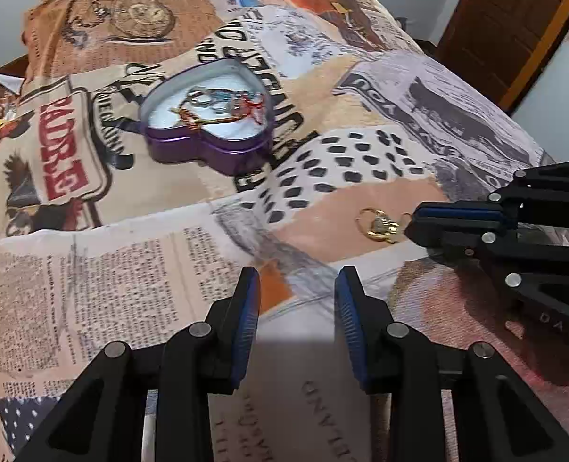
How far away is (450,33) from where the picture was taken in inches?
57.56

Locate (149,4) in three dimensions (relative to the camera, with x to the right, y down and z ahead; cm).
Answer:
(-26.2, -40.8, 36.9)

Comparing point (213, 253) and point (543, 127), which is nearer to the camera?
point (213, 253)

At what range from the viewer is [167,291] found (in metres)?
0.15

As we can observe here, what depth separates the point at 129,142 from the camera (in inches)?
7.88

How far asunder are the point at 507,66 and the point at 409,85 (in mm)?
1773

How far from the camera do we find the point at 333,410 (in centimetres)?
9.5

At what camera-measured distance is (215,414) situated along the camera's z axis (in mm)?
108

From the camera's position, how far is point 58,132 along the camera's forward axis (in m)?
0.18

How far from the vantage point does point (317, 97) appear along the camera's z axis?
8.61 inches

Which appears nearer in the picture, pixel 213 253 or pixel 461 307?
pixel 461 307

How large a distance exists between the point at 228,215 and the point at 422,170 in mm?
131

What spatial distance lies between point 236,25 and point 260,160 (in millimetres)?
235

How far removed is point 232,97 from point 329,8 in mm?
469

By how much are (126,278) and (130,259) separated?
1.3 cm

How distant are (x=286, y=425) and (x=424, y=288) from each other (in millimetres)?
87

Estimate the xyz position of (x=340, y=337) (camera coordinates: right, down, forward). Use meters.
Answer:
(0.022, 0.044, 0.111)

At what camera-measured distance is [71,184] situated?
176 mm

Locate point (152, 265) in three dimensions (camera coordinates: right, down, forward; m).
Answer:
(-0.078, 0.022, 0.158)

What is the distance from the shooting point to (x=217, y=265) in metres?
0.17

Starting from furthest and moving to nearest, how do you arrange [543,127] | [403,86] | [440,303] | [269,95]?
[543,127] > [403,86] > [269,95] > [440,303]

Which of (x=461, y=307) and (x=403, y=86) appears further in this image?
(x=403, y=86)

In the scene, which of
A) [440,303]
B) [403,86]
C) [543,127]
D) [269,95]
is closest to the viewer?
[440,303]
